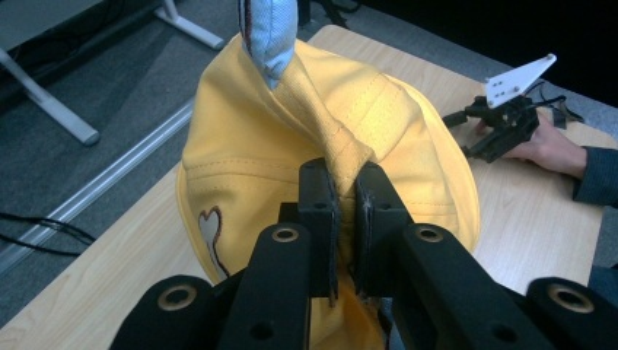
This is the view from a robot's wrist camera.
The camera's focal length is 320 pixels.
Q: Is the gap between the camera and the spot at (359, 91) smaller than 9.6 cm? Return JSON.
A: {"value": false}
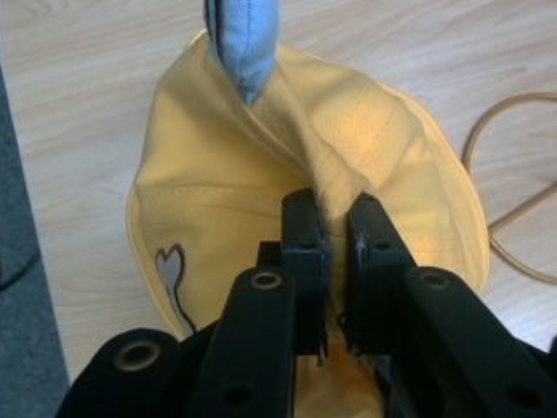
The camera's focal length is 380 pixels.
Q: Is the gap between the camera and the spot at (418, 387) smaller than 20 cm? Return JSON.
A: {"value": true}
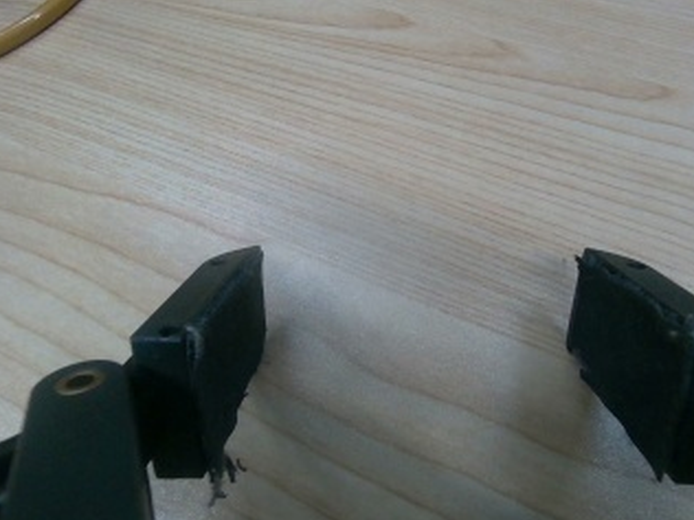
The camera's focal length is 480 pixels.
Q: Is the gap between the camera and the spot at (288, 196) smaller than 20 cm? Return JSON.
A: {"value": true}
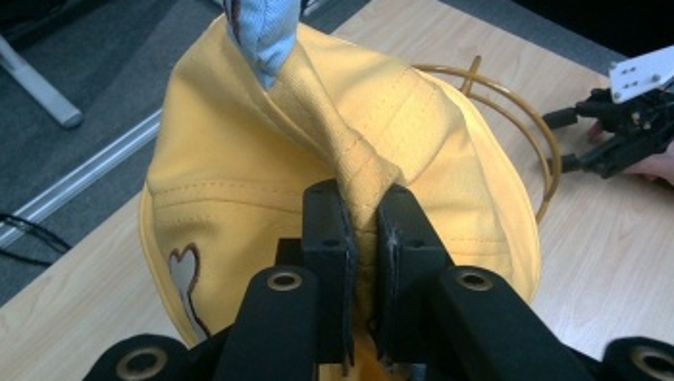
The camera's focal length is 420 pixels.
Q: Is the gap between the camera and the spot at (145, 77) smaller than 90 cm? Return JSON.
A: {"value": false}
